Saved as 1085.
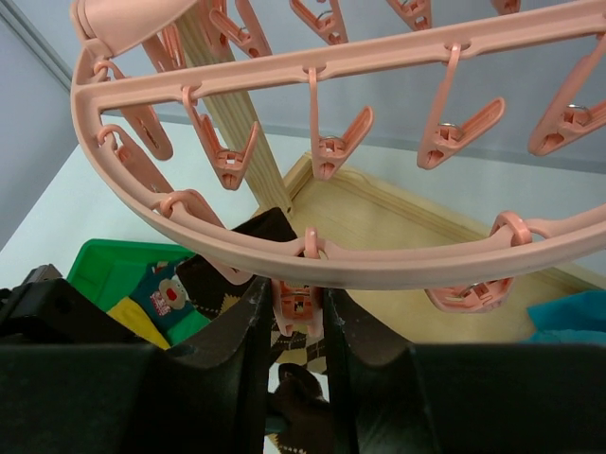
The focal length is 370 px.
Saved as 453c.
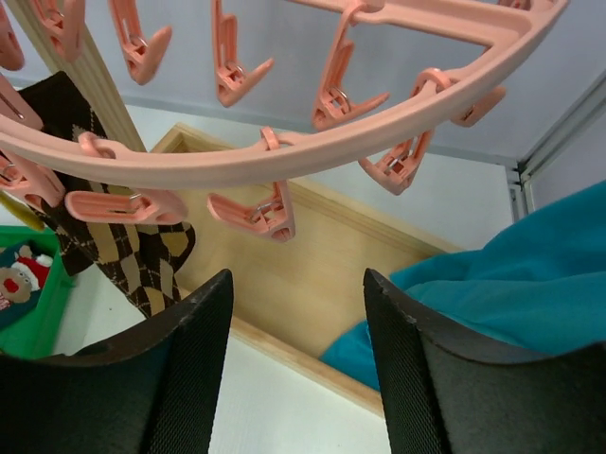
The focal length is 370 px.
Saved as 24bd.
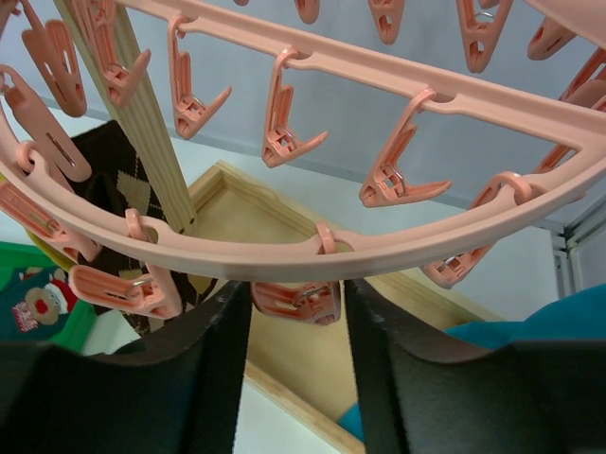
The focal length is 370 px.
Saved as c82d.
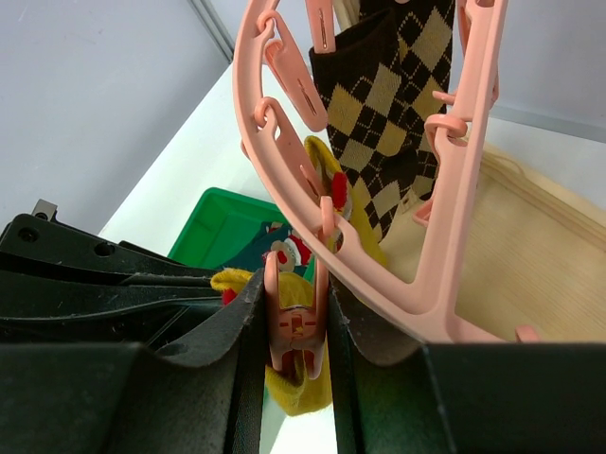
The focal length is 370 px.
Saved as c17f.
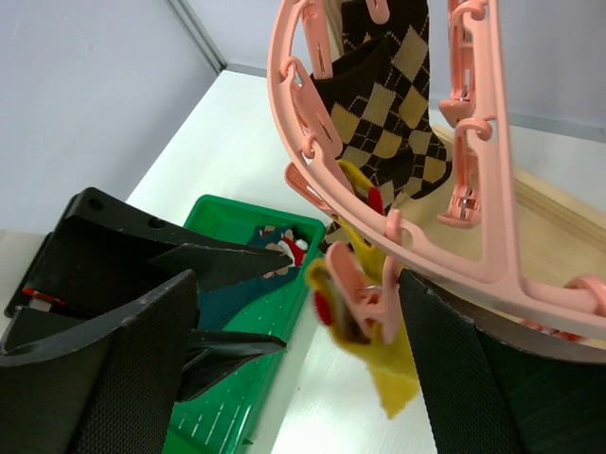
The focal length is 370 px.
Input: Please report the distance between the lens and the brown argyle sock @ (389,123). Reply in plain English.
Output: The estimated depth of the brown argyle sock @ (389,123) from the camera is 0.354 metres.
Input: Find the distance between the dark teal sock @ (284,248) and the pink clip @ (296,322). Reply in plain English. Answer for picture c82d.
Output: Straight-line distance, the dark teal sock @ (284,248) to the pink clip @ (296,322): 0.440 metres.
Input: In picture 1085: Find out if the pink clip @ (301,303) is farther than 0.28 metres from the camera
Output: Nope
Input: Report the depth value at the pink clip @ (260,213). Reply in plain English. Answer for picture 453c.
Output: The pink clip @ (260,213) appears at a camera distance of 0.165 metres.
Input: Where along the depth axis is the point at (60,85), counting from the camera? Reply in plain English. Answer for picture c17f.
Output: Measured from the camera, the point at (60,85) is 0.674 metres away.
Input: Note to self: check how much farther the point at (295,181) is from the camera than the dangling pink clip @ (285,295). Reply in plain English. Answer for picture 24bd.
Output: Measured from the camera, the point at (295,181) sits behind the dangling pink clip @ (285,295) by 0.496 metres.
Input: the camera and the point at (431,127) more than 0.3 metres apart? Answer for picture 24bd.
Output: Yep
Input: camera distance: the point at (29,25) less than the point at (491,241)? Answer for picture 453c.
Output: Yep
